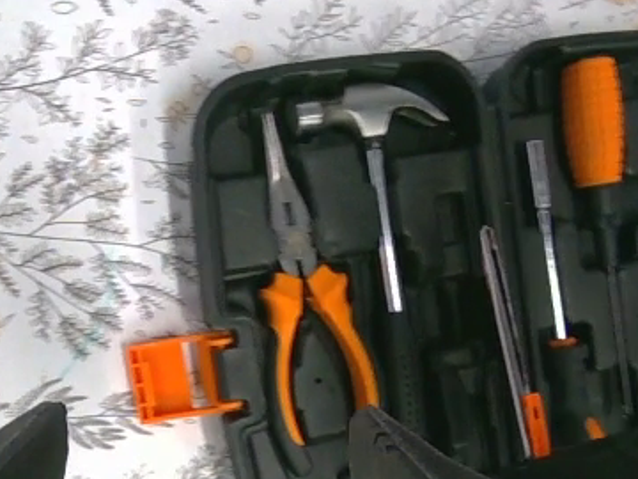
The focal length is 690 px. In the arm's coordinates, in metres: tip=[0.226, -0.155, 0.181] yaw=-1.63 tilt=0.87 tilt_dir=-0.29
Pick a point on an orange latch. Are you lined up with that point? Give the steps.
Orange latch: at (172, 369)
Going straight down, the gripper lands at: (115, 361)
Gap right in the image ≈ 0.024 m
Gap up in the image ≈ -0.004 m
Image right, in the arm's axes = (cos(yaw), sin(yaw)) = (cos(-1.63), sin(-1.63)) = (-0.059, -0.998)
Image up, in the arm's axes = (-sin(yaw), cos(yaw)) = (0.998, -0.059)
Move = gap right · image right + gap up · image up = 0.024 · (-0.059, -0.998) + (-0.004) · (0.998, -0.059) = (-0.005, -0.024) m
Goal = tip + move = (0.226, -0.155) + (-0.005, -0.024) = (0.221, -0.179) m
Length of the move = √((-0.005)² + (-0.024)²) = 0.025 m
Lined up (within 0.02 m)? 0.025 ≥ 0.02, so no
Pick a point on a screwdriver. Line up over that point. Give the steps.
Screwdriver: at (591, 80)
Going straight down, the gripper lands at: (115, 361)
Gap right in the image ≈ 0.229 m
Gap up in the image ≈ 0.136 m
Image right, in the arm's axes = (cos(yaw), sin(yaw)) = (cos(-1.63), sin(-1.63)) = (-0.059, -0.998)
Image up, in the arm's axes = (-sin(yaw), cos(yaw)) = (0.998, -0.059)
Move = gap right · image right + gap up · image up = 0.229 · (-0.059, -0.998) + 0.136 · (0.998, -0.059) = (0.122, -0.237) m
Goal = tip + move = (0.226, -0.155) + (0.122, -0.237) = (0.348, -0.392) m
Length of the move = √(0.122² + (-0.237)²) = 0.267 m
Lined up already (within 0.02 m)? 0.267 ≥ 0.02, so no
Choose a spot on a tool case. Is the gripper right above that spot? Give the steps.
Tool case: at (456, 172)
Going straight down, the gripper lands at: (115, 361)
Gap right in the image ≈ 0.156 m
Gap up in the image ≈ 0.087 m
Image right, in the arm's axes = (cos(yaw), sin(yaw)) = (cos(-1.63), sin(-1.63)) = (-0.059, -0.998)
Image up, in the arm's axes = (-sin(yaw), cos(yaw)) = (0.998, -0.059)
Move = gap right · image right + gap up · image up = 0.156 · (-0.059, -0.998) + 0.087 · (0.998, -0.059) = (0.078, -0.161) m
Goal = tip + move = (0.226, -0.155) + (0.078, -0.161) = (0.304, -0.316) m
Length of the move = √(0.078² + (-0.161)²) = 0.179 m
Lined up (within 0.02 m)? 0.179 ≥ 0.02, so no
